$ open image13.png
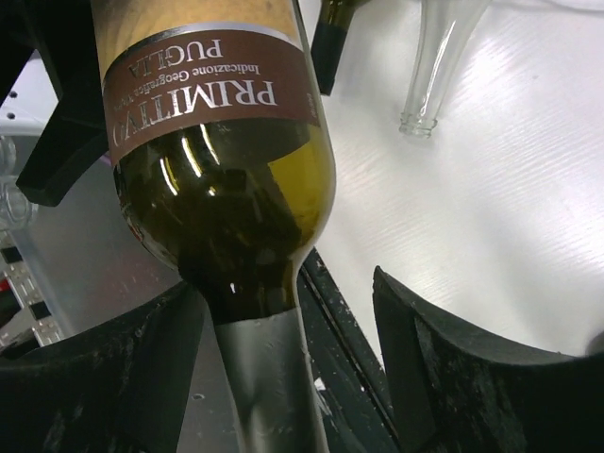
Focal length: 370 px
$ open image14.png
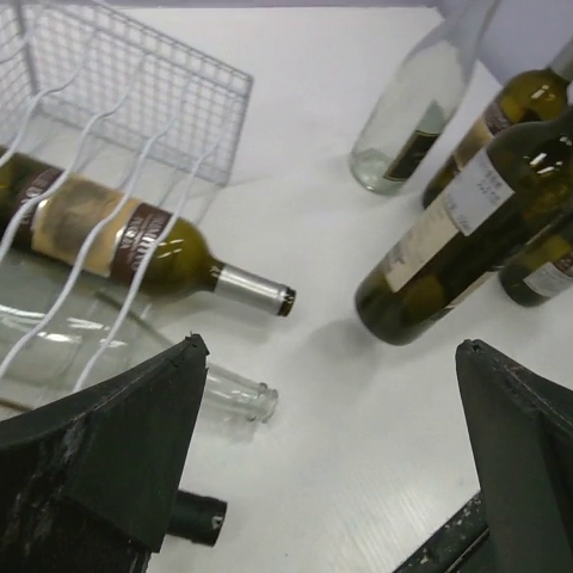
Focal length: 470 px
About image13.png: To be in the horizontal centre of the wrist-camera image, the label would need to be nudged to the right.
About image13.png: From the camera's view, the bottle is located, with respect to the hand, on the left.
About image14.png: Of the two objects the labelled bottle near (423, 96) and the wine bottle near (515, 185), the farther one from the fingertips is the labelled bottle.
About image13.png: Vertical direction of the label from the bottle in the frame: up
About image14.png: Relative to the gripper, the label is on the right.
